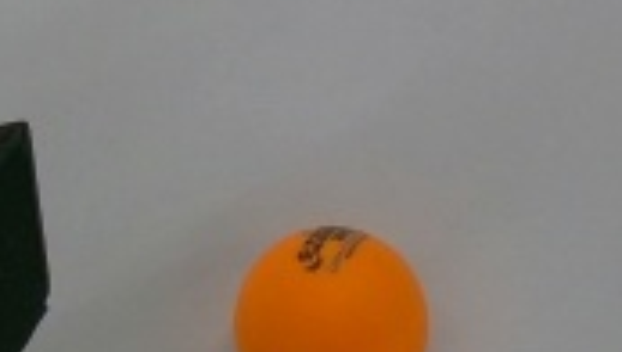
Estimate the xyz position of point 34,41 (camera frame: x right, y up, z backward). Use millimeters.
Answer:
(-77, 38, -217)

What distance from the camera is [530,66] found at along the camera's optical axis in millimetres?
228

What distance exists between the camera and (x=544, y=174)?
21.1 centimetres

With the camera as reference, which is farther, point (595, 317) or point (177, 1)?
point (177, 1)

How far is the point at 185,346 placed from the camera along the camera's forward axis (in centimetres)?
18.1

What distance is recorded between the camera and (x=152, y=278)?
0.188m

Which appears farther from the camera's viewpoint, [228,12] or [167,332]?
[228,12]

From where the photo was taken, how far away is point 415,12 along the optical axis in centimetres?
23.4

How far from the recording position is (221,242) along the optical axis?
0.635ft

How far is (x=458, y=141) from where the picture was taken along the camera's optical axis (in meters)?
0.213

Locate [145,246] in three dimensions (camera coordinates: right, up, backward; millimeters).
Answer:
(-40, -17, -191)

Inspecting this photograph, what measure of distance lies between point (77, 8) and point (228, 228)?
0.269ft

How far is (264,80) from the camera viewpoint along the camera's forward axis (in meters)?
0.218

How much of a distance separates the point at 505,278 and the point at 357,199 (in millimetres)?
42

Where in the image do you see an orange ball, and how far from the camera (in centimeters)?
[332, 321], 15.0 centimeters

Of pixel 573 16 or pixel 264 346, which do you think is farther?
pixel 573 16

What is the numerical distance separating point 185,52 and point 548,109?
10.4cm

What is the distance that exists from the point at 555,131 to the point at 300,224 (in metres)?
0.078
